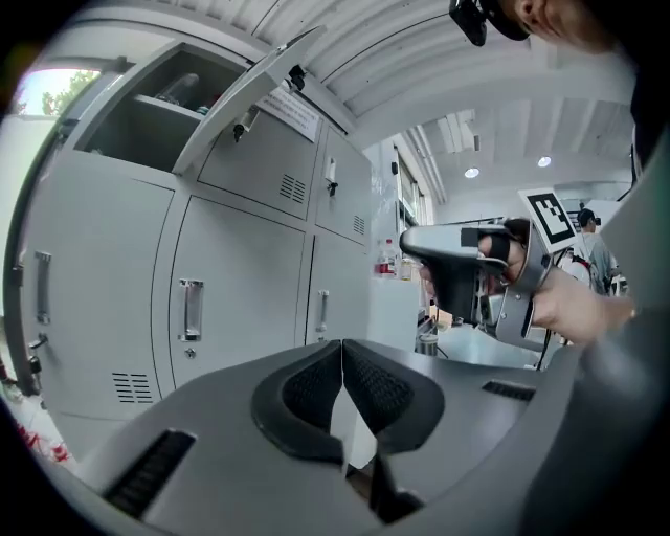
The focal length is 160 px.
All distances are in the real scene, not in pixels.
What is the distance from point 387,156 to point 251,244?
276.2 centimetres

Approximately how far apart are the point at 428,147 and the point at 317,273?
19.128 feet

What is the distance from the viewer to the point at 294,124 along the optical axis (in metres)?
0.37

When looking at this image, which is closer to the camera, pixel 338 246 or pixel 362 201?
pixel 338 246

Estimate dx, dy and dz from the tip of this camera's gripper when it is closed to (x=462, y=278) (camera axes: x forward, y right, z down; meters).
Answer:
(0.039, 0.131, -0.039)

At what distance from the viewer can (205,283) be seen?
0.757ft

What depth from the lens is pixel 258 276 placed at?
305 millimetres

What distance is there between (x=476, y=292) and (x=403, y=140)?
17.129 ft

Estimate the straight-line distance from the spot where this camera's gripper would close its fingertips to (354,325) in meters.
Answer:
0.46

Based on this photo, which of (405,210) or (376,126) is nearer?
(376,126)

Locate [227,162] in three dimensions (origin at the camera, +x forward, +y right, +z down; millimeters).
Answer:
(253, -224, -214)

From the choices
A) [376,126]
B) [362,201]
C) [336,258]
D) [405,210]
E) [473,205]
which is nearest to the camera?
[336,258]

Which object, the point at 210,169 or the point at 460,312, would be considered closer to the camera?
the point at 460,312

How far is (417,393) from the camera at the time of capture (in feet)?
0.18

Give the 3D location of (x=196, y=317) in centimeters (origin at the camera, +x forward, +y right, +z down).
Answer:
(21.3, -24.3, 8.9)

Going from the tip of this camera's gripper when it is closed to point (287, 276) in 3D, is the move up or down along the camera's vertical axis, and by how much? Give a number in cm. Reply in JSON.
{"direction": "up", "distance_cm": 2.9}

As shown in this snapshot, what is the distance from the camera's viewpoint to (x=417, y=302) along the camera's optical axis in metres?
0.94

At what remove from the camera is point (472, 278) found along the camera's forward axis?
14.0 cm

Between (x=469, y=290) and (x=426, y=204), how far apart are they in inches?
240.86

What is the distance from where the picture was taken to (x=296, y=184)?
1.257 ft

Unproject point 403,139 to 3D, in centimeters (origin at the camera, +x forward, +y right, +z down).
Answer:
(351.3, 185.6, -353.1)

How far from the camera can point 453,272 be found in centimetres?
15.2

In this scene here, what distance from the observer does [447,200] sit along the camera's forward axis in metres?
5.07

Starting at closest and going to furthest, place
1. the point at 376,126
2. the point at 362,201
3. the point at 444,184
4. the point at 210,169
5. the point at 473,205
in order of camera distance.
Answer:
the point at 210,169, the point at 362,201, the point at 376,126, the point at 473,205, the point at 444,184

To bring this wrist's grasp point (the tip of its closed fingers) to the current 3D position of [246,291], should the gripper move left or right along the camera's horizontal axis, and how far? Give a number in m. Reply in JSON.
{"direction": "left", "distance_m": 0.186}

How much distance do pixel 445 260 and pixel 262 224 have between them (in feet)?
1.08

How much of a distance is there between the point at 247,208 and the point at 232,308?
0.20 m
